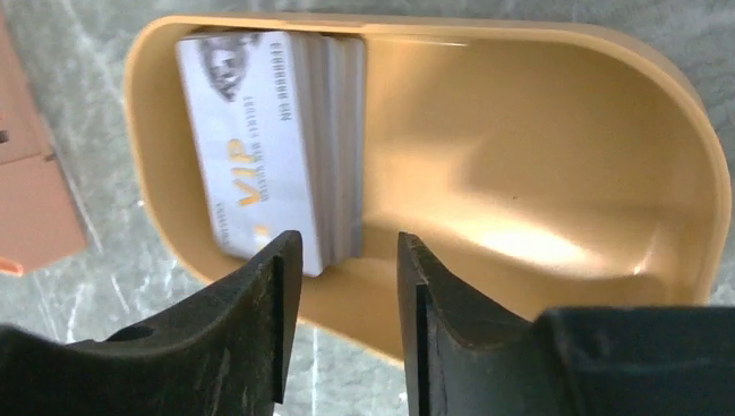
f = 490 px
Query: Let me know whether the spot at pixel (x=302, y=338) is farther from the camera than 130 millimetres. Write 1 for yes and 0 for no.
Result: 1
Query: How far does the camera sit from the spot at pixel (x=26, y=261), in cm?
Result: approx. 30.5 centimetres
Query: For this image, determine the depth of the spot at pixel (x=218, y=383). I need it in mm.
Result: approx. 70 millimetres
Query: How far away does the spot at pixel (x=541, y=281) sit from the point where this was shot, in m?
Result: approx. 0.164 metres
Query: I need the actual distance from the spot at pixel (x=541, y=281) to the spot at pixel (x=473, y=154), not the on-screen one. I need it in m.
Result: approx. 0.048 metres
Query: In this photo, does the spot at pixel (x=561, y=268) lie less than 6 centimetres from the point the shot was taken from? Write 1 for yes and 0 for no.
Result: 0
